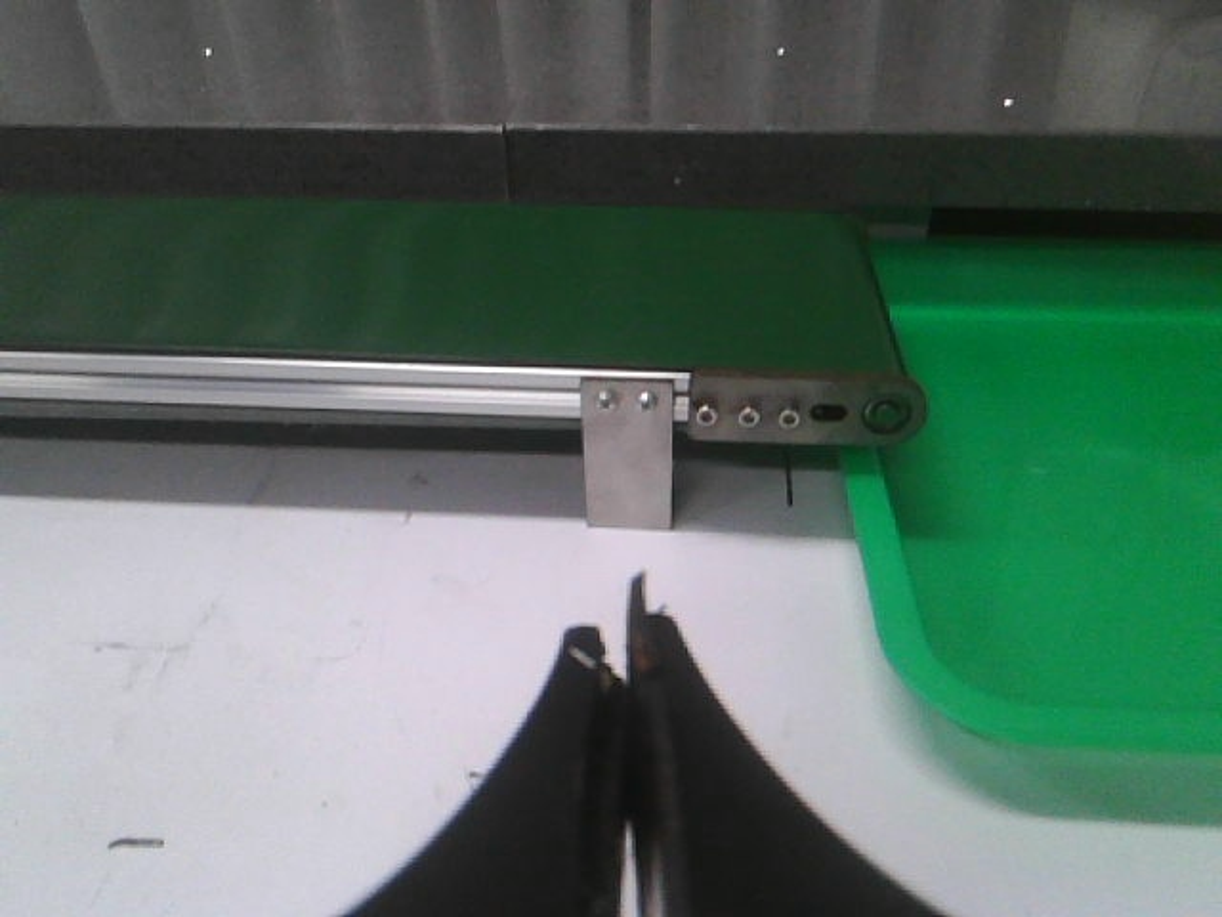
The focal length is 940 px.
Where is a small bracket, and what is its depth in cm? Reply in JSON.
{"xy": [625, 411], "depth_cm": 33.8}
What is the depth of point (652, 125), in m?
0.49
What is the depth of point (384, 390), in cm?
34.5
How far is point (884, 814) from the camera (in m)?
0.27
